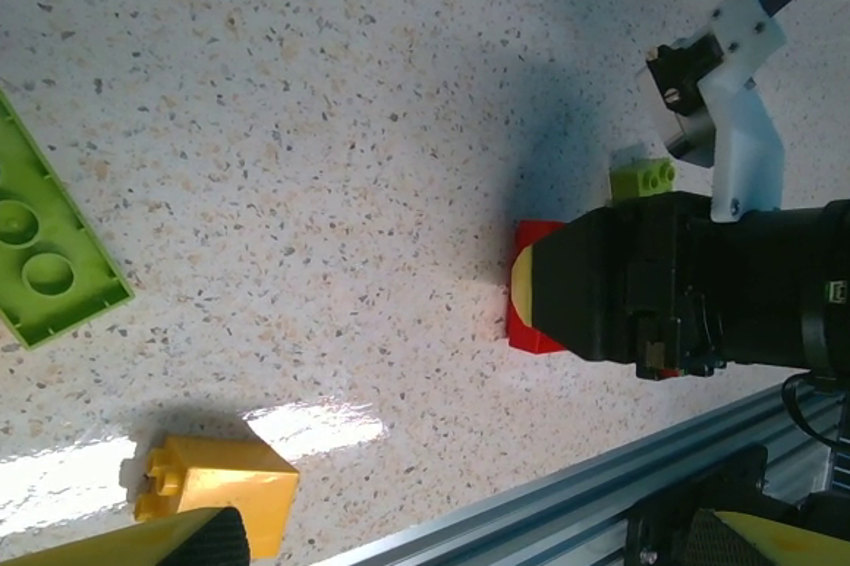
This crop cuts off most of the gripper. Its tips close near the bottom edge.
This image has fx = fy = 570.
the green brick at x=56, y=279 fingertip range: 14.4 cm.
